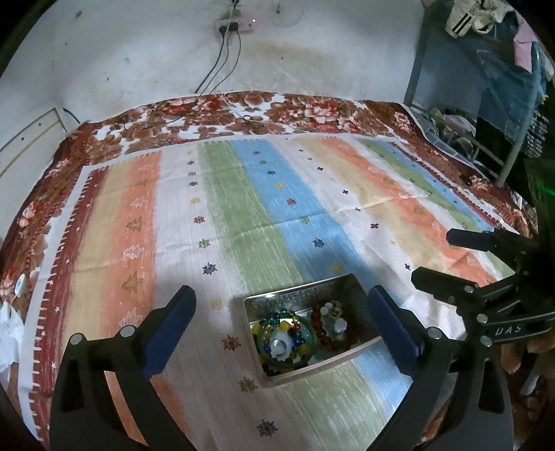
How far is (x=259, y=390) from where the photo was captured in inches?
7.33

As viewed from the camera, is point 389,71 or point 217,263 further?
point 389,71

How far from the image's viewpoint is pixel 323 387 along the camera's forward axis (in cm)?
19.1

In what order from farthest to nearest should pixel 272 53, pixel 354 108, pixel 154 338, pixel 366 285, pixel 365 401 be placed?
pixel 354 108 → pixel 272 53 → pixel 366 285 → pixel 365 401 → pixel 154 338

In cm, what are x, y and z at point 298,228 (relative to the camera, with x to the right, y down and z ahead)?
(3.9, 0.5, 38.9)

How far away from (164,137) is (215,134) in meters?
0.193

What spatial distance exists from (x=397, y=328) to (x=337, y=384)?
190 mm

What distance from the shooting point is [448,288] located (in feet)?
0.326

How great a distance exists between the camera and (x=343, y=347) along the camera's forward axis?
0.224 metres

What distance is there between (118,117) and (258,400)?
3.716ft

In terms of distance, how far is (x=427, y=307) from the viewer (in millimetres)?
266

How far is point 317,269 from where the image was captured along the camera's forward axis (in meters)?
0.328

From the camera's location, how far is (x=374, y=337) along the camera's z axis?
0.210 meters

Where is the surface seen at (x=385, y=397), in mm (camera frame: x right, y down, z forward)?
(132, 211, 172)

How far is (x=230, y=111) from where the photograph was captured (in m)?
0.819

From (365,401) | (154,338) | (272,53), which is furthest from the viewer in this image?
(272,53)

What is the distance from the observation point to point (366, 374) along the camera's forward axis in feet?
0.658

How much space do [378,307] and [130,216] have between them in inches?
17.61

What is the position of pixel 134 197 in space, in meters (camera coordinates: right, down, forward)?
(-0.326, -0.065, 0.406)

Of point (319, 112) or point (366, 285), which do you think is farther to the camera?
point (319, 112)

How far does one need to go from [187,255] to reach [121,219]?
19.2 centimetres

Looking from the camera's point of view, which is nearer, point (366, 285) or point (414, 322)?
point (414, 322)

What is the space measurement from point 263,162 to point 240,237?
27.1cm
